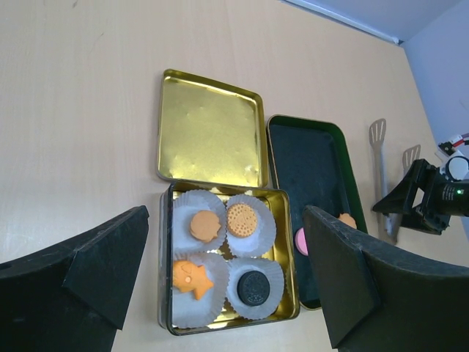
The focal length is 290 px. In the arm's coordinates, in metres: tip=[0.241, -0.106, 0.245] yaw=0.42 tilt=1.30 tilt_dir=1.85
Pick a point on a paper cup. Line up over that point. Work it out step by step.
Paper cup: pixel (191, 313)
Where the gripper would land: (144, 258)
Offset right in the picture ≈ 0.060 m
Offset up in the picture ≈ -0.063 m
Picture right, in the arm's axes = (cos(yaw), sin(yaw)) = (cos(0.42), sin(0.42)) = (0.913, 0.408)
Picture up, in the arm's axes = (-sin(yaw), cos(yaw)) = (-0.408, 0.913)
Move = offset right × picture right + offset up × picture up = 0.060 × (0.913, 0.408) + (-0.063) × (-0.408, 0.913) = (0.080, -0.033) m
Target = tip + move = (0.241, -0.106) + (0.080, -0.033) = (0.321, -0.139) m
Distance to move = √(0.080² + (-0.033)²) = 0.087 m
Lined up before the move (within 0.02 m)? 0.087 ≥ 0.02, so no
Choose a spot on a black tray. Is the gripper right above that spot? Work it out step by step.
Black tray: pixel (308, 154)
Where the gripper would land: (144, 258)
Offset right in the picture ≈ 0.272 m
Offset up in the picture ≈ 0.196 m
Picture right, in the arm's axes = (cos(yaw), sin(yaw)) = (cos(0.42), sin(0.42)) = (0.913, 0.408)
Picture up, in the arm's axes = (-sin(yaw), cos(yaw)) = (-0.408, 0.913)
Move = offset right × picture right + offset up × picture up = 0.272 × (0.913, 0.408) + 0.196 × (-0.408, 0.913) = (0.168, 0.290) m
Target = tip + move = (0.241, -0.106) + (0.168, 0.290) = (0.409, 0.184) m
Distance to move = √(0.168² + 0.290²) = 0.335 m
Lined up (within 0.02 m)? 0.335 ≥ 0.02, so no
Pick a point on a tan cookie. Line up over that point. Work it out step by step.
Tan cookie: pixel (242, 215)
Where the gripper would land: (144, 258)
Offset right in the picture ≈ 0.126 m
Offset up in the picture ≈ 0.063 m
Picture right, in the arm's axes = (cos(yaw), sin(yaw)) = (cos(0.42), sin(0.42)) = (0.913, 0.408)
Picture up, in the arm's axes = (-sin(yaw), cos(yaw)) = (-0.408, 0.913)
Move = offset right × picture right + offset up × picture up = 0.126 × (0.913, 0.408) + 0.063 × (-0.408, 0.913) = (0.089, 0.109) m
Target = tip + move = (0.241, -0.106) + (0.089, 0.109) = (0.330, 0.003) m
Distance to move = √(0.089² + 0.109²) = 0.141 m
Lined up before the move (within 0.02 m)? 0.141 ≥ 0.02, so no
